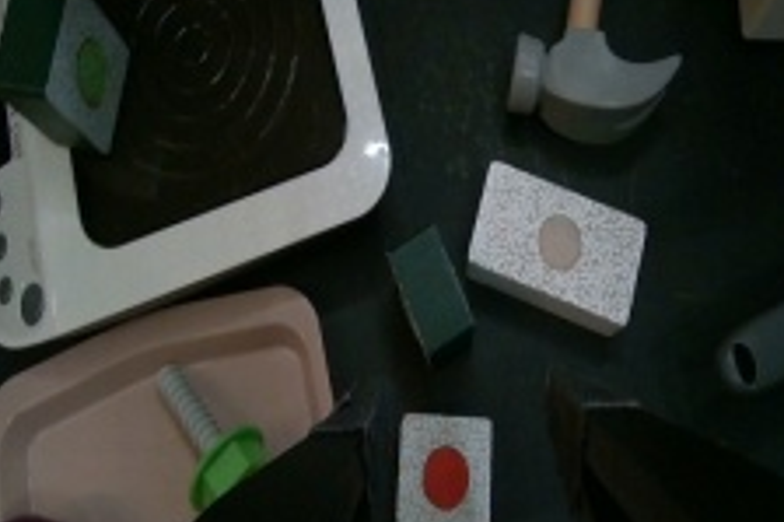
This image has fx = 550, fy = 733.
**Question:** What does the speckled white tile at (572, 257) measure lengthwise?
A. 1.2 inches
B. 2.6 inches
**Answer:** B

**Question:** the depth at the small green block at (432, 296)?
A. 8.0 inches
B. 21.6 inches
C. 13.2 inches
**Answer:** A

